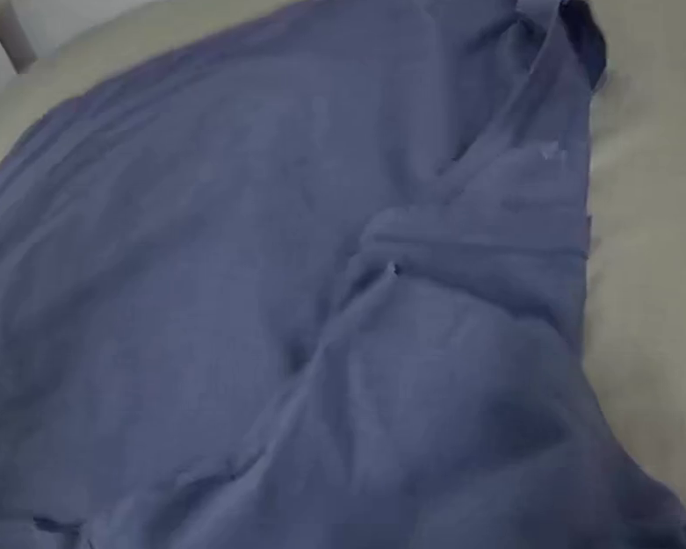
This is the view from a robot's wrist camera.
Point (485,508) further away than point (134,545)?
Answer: no
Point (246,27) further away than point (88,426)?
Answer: yes
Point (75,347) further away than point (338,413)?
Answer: yes
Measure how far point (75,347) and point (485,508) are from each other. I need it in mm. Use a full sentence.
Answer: The Euclidean distance from point (75,347) to point (485,508) measures 244 millimetres.
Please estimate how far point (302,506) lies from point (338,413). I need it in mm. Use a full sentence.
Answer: A string stretched from point (302,506) to point (338,413) would measure 41 millimetres.
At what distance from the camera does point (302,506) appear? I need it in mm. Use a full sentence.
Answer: The distance between the lens and point (302,506) is 184 millimetres.
